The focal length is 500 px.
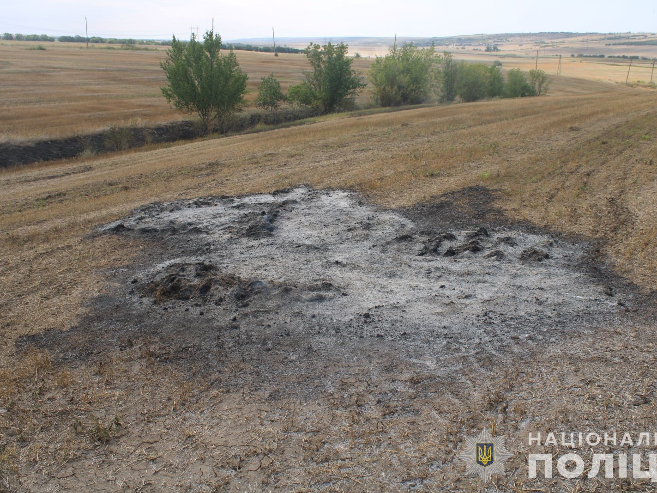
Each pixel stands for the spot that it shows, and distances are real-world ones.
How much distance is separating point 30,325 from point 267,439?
443 centimetres

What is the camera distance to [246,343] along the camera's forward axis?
635 centimetres

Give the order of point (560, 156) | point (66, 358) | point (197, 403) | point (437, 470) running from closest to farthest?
1. point (437, 470)
2. point (197, 403)
3. point (66, 358)
4. point (560, 156)

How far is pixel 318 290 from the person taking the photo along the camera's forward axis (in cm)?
757

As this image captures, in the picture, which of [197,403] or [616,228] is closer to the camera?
[197,403]

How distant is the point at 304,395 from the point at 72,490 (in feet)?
7.17

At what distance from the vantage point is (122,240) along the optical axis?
1046 centimetres

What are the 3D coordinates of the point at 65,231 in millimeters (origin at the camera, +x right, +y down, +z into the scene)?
(-5917, -344, 11471)

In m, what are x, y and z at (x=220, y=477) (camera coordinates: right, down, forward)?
(-0.90, 1.92, 4.22)

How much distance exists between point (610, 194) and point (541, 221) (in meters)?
2.67

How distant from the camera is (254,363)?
591 cm

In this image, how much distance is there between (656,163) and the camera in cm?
1408

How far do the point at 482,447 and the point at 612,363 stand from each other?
7.03ft

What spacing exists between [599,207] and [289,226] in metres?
6.70

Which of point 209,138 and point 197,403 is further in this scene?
point 209,138

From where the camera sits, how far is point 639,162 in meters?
14.3

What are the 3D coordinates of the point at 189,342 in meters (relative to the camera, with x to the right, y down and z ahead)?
(-1.76, 1.21, 6.45)

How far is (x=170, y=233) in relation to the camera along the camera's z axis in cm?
1058

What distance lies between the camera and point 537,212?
1072 cm

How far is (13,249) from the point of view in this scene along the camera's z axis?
10569 millimetres

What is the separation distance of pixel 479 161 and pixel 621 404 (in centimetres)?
1213

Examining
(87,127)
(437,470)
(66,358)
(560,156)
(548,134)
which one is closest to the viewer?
(437,470)

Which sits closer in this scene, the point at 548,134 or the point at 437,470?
the point at 437,470
